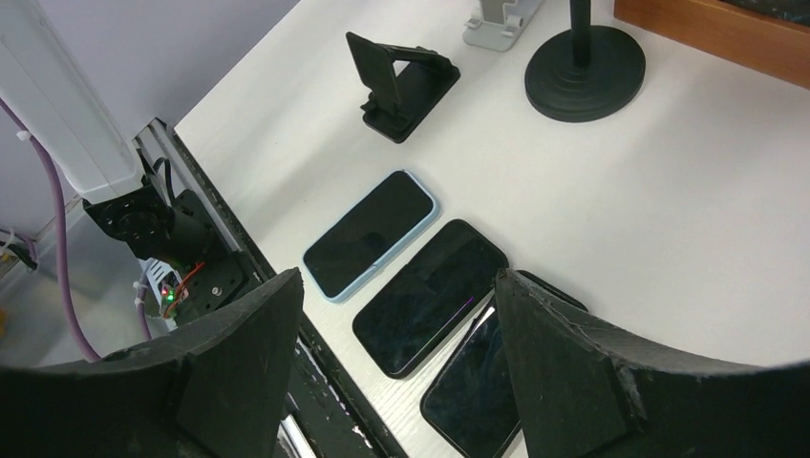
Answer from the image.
- For reaching the light blue case located at [431, 217], does the small black holder located at [406, 112] go up or down in the picture?
- Down
- Alignment check: must the phone stand located at [496, 24] move left or right in the picture to be in line with the fixed gripper?
- Left
- Moving 26 inches along the pointing direction, do the gripper's fingertips undershoot the small black holder located at [406, 112]?
- No
